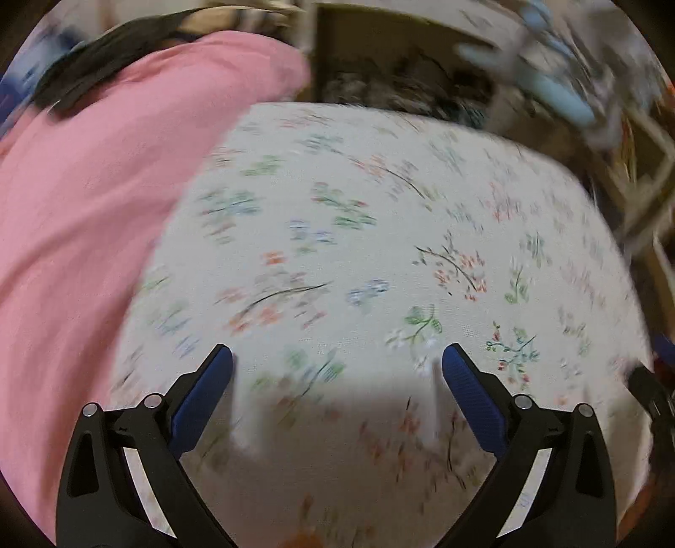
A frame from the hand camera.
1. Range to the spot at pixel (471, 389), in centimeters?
8.0
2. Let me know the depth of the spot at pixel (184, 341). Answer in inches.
4.7
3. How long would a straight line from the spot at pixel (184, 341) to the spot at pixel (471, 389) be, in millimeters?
137
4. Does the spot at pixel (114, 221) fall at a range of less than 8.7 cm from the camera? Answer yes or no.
no
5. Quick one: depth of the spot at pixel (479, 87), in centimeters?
102.6
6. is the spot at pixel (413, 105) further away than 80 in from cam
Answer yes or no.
no
